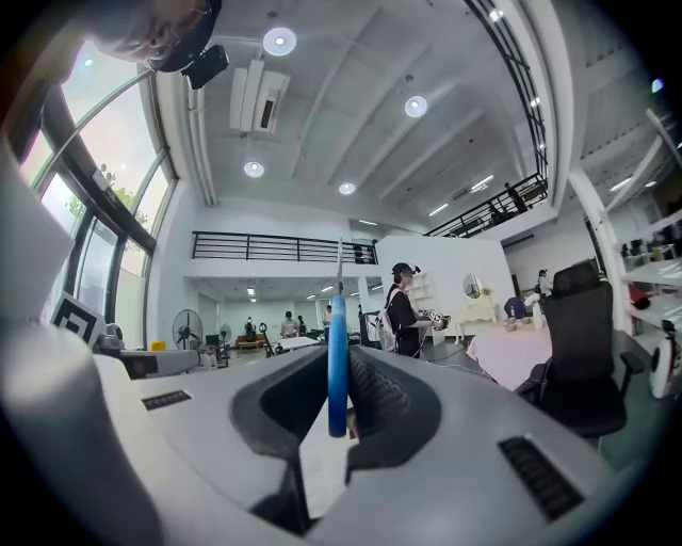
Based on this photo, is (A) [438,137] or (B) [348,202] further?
(B) [348,202]

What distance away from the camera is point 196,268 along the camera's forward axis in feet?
10.55

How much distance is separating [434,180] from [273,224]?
6468 millimetres

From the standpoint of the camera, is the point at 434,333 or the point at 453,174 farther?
the point at 453,174

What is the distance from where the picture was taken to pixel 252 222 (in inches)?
169.92

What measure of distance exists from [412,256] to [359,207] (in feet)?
10.40

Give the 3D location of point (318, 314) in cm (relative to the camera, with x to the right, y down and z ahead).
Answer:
(-128.2, 249.2, 866.8)

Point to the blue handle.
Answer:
[337,331]

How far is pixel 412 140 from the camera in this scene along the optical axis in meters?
4.06

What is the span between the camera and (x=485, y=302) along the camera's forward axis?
2.73m

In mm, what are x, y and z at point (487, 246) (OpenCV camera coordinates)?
(3154, -481, 2730)

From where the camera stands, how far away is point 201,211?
12.039 feet

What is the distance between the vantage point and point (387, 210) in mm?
6960

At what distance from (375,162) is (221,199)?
16.886ft

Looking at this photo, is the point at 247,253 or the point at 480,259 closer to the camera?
the point at 480,259

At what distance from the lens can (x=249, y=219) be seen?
4312mm

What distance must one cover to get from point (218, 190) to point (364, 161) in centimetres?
489.2

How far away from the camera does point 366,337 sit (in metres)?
4.22
